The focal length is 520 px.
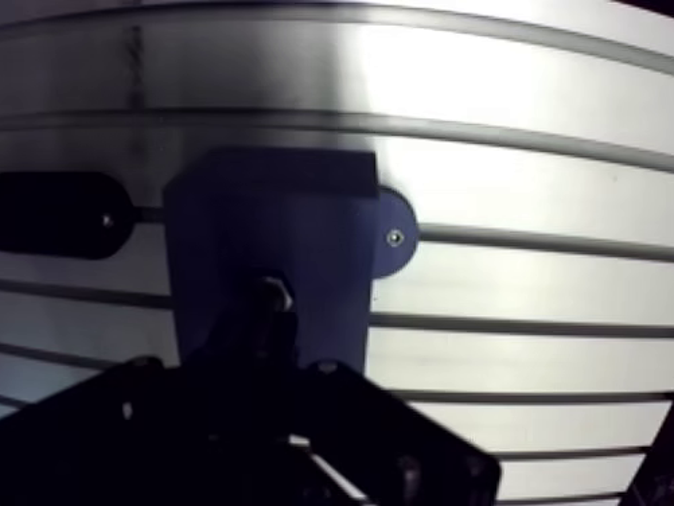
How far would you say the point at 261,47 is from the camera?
0.214 metres

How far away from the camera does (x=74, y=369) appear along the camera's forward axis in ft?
0.966

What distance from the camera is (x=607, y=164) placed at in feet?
0.737

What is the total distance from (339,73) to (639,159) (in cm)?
15.6

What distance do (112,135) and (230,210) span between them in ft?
0.347

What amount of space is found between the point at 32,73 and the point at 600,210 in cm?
29.7

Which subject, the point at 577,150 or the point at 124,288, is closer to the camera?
the point at 577,150

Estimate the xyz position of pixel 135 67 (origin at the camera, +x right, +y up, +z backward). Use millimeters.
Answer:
(-95, 87, -219)

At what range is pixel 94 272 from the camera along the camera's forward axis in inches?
10.40

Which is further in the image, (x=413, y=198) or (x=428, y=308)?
(x=428, y=308)

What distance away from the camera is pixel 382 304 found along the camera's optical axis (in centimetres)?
26.2

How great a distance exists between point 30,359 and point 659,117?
0.399 metres

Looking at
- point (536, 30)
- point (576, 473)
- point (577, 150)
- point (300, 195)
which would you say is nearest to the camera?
point (300, 195)

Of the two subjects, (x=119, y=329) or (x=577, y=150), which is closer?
(x=577, y=150)

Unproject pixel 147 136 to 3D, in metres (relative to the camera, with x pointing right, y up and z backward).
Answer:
(-0.091, 0.056, -0.233)

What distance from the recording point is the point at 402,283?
257 millimetres

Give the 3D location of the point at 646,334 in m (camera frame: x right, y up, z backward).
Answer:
(0.185, -0.048, -0.266)

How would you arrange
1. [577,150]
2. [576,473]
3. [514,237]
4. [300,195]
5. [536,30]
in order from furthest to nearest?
[576,473]
[514,237]
[577,150]
[536,30]
[300,195]

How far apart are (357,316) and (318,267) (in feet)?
0.077

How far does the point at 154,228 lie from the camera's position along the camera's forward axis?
0.253 meters

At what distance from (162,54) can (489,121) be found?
0.501 ft

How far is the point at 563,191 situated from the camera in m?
0.232

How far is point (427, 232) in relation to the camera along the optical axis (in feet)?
0.824
